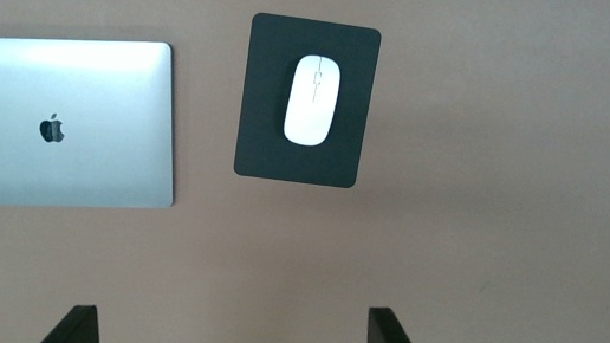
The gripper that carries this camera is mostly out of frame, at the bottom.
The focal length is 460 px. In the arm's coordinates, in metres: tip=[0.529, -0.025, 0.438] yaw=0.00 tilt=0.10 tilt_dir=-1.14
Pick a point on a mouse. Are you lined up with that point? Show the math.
Mouse: at (313, 99)
Where the gripper would land: (239, 145)
Error right in the image ≈ 0.094 m
Error up in the image ≈ 0.059 m
Image right, in the arm's axes = (cos(yaw), sin(yaw)) = (cos(0.00), sin(0.00)) = (1.000, 0.000)
Image up, in the arm's axes = (-sin(yaw), cos(yaw)) = (0.000, 1.000)
Move = error right × image right + error up × image up = 0.094 × (1.000, 0.000) + 0.059 × (0.000, 1.000) = (0.094, 0.059) m
Goal = tip + move = (0.529, -0.025) + (0.094, 0.059) = (0.623, 0.034) m
Distance to move = √(0.094² + 0.059²) = 0.111 m
Lined up (within 0.02 m)? 0.111 ≥ 0.02, so no
